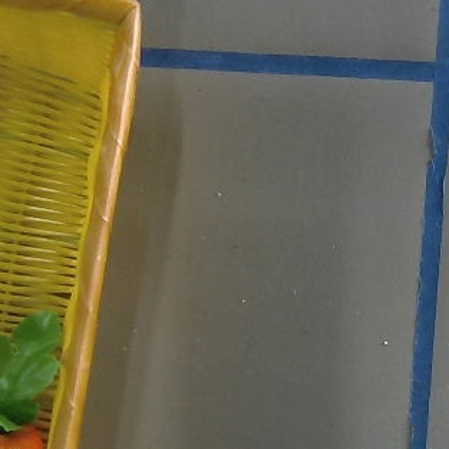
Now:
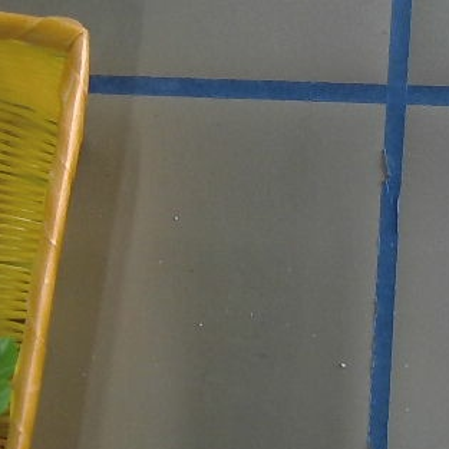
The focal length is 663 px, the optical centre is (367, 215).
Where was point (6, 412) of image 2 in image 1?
[52, 386]
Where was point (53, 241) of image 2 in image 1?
[105, 218]
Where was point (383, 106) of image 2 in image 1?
[431, 84]
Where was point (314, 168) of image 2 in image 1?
[360, 146]
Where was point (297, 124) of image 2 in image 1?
[343, 100]
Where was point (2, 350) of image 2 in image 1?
[45, 324]
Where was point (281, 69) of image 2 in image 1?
[328, 44]
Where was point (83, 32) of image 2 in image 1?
[136, 5]
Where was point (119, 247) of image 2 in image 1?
[162, 222]
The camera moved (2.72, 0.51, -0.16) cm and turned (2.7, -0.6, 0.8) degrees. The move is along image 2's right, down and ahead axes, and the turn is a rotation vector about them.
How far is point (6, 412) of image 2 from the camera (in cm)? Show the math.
In image 1: (52, 386)
Lens distortion: small
Without the rotation = (52, 386) rotated by (-2.7, 0.6, -0.8) degrees = (59, 423)
Shift in x = 59 - 6 = 53 px
Pixels from centre = 59 - 367 = -308 px
Depth = (focal length · move right - pixels from centre · move ahead) / shift = (663 · 2.72 - (-308) · (-0.16)) / 53 = (1803.36 - 49.28) / 53 = 1754.08 / 53 = 33.1 cm
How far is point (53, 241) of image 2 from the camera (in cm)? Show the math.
In image 1: (105, 218)
Lens distortion: small
Without the rotation = (105, 218) rotated by (-2.7, 0.6, -0.8) degrees = (113, 253)
Shift in x = 113 - 53 = 60 px
Pixels from centre = 113 - 367 = -254 px
Depth = (focal length · move right - pixels from centre · move ahead) / shift = (663 · 2.72 - (-254) · (-0.16)) / 60 = (1803.36 - 40.64) / 60 = 1762.72 / 60 = 29.4 cm
